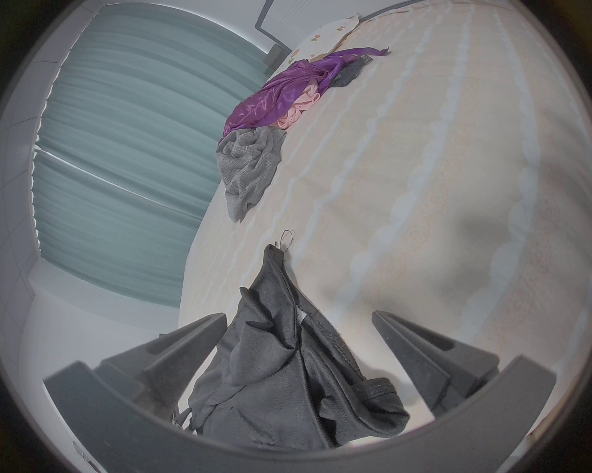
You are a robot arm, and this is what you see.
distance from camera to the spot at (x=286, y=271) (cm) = 18
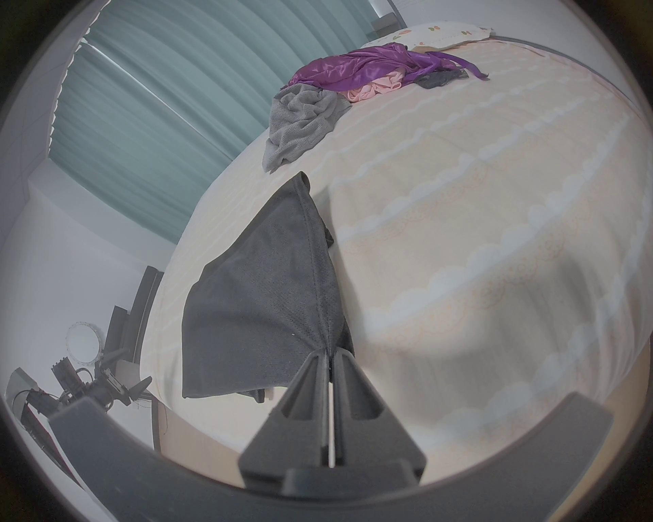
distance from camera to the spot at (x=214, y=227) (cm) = 45
